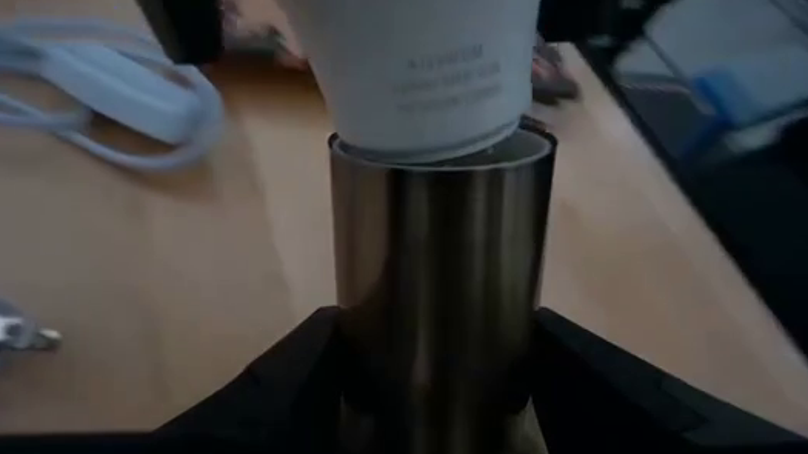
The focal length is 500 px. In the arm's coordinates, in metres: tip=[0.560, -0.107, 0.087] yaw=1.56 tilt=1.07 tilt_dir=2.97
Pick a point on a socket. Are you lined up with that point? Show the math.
Socket: at (439, 283)
Spot straight below the gripper: (434, 328)
Gap right in the image ≈ -0.012 m
Gap up in the image ≈ -0.011 m, after correcting for the viewing angle (in raw pixels, the point is above the landing spot)
Image right, in the arm's axes = (cos(yaw), sin(yaw)) = (cos(1.56), sin(1.56)) = (0.011, 1.000)
Image up, in the arm's axes = (-sin(yaw), cos(yaw)) = (-1.000, 0.011)
Move = gap right × image right + gap up × image up = -0.012 × (0.011, 1.000) + (-0.011) × (-1.000, 0.011) = (0.011, -0.012) m
New position = tip + move = (0.560, -0.107) + (0.011, -0.012) = (0.571, -0.119) m
Length of the move = √(0.011² + (-0.012)²) = 0.016 m
Lined up (within 0.02 m)? 0.016 < 0.02, so yes
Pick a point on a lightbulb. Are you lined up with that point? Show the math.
Lightbulb: at (424, 53)
Spot straight below the gripper: (434, 328)
Gap right in the image ≈ -0.023 m
Gap up in the image ≈ 0.005 m
Image right, in the arm's axes = (cos(yaw), sin(yaw)) = (cos(1.56), sin(1.56)) = (0.011, 1.000)
Image up, in the arm's axes = (-sin(yaw), cos(yaw)) = (-1.000, 0.011)
Move = gap right × image right + gap up × image up = -0.023 × (0.011, 1.000) + 0.005 × (-1.000, 0.011) = (-0.005, -0.023) m
New position = tip + move = (0.560, -0.107) + (-0.005, -0.023) = (0.555, -0.130) m
Length of the move = √((-0.005)² + (-0.023)²) = 0.024 m
Lined up (within 0.02 m)? 0.024 ≥ 0.02, so no
